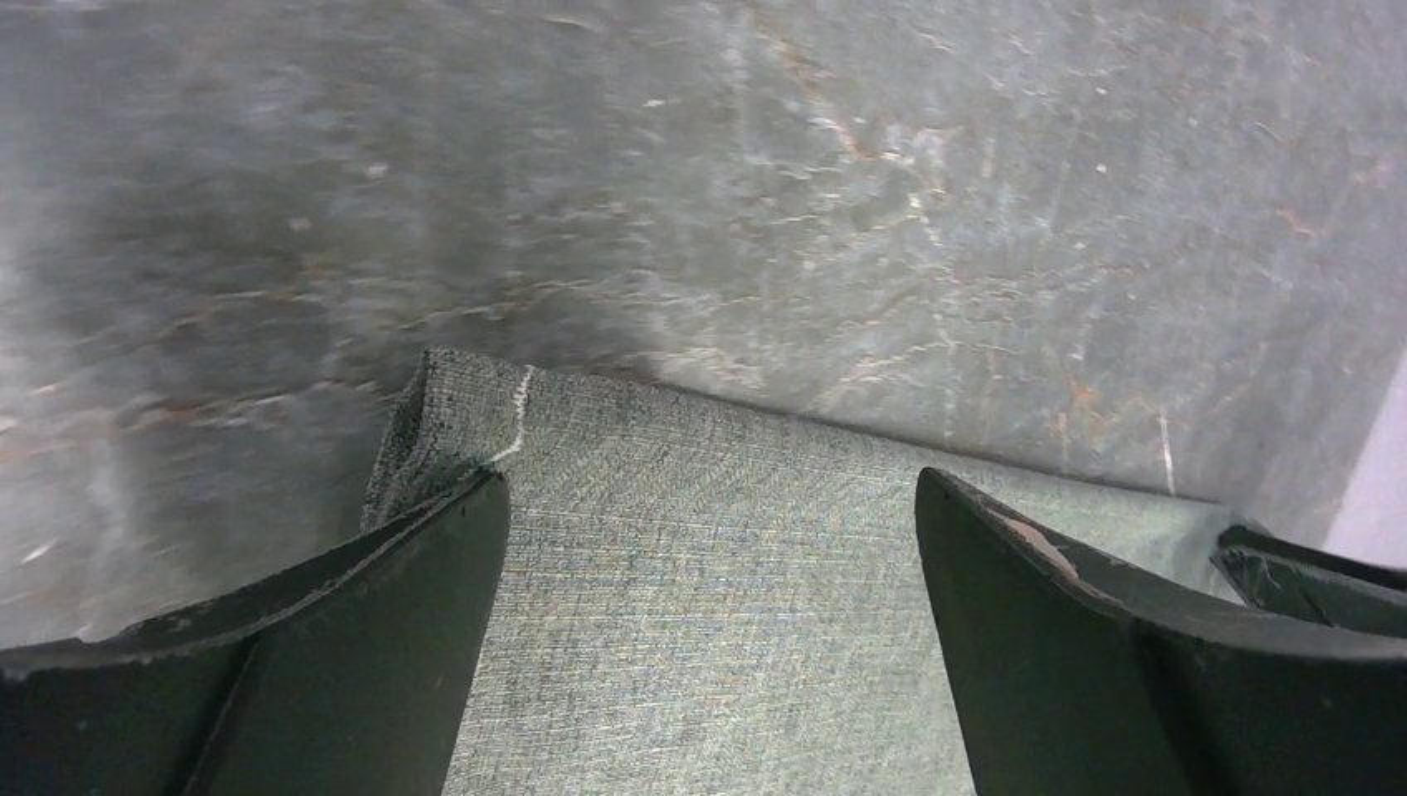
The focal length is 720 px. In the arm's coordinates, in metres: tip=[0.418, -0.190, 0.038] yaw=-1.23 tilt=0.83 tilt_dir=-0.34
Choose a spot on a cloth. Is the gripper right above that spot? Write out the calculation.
Cloth: at (710, 659)
Where the gripper would land: (643, 454)
Error right in the image ≈ 0.021 m
Error up in the image ≈ -0.067 m
Image right, in the arm's axes = (cos(yaw), sin(yaw)) = (cos(-1.23), sin(-1.23)) = (0.334, -0.942)
Image up, in the arm's axes = (-sin(yaw), cos(yaw)) = (0.942, 0.334)
Move = error right × image right + error up × image up = 0.021 × (0.334, -0.942) + (-0.067) × (0.942, 0.334) = (-0.056, -0.042) m
Target = tip + move = (0.418, -0.190) + (-0.056, -0.042) = (0.362, -0.232) m
Distance to move = √((-0.056)² + (-0.042)²) = 0.070 m
Lined up (within 0.02 m)? 0.070 ≥ 0.02, so no
